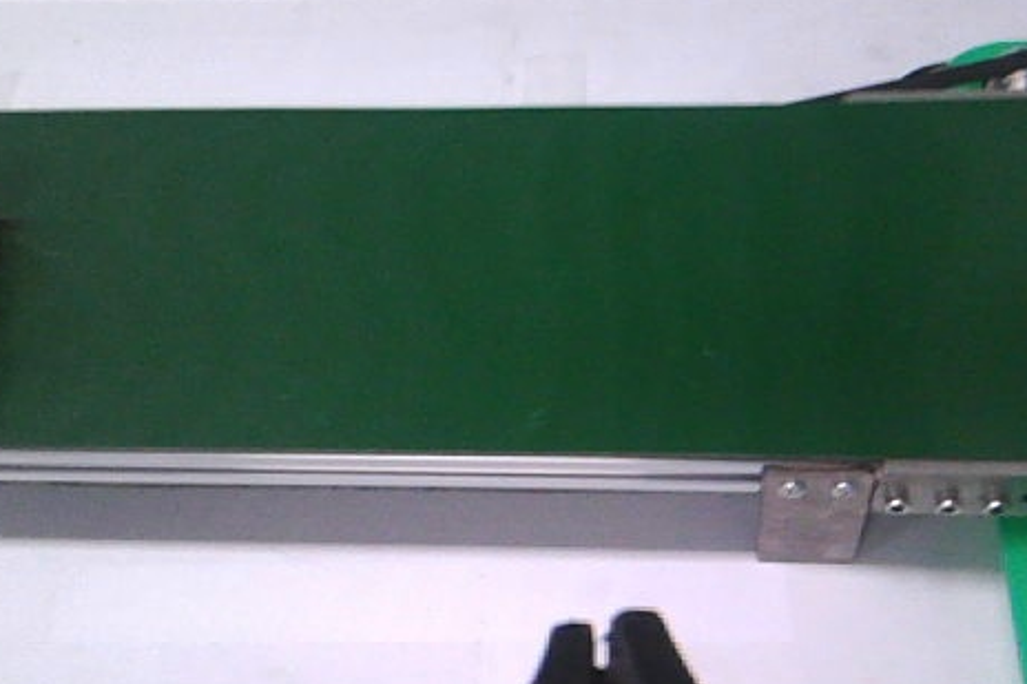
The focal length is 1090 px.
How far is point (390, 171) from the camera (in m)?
0.39
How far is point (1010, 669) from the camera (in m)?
0.35
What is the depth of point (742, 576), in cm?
37.5
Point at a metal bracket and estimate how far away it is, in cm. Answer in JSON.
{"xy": [813, 505], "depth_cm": 33.8}
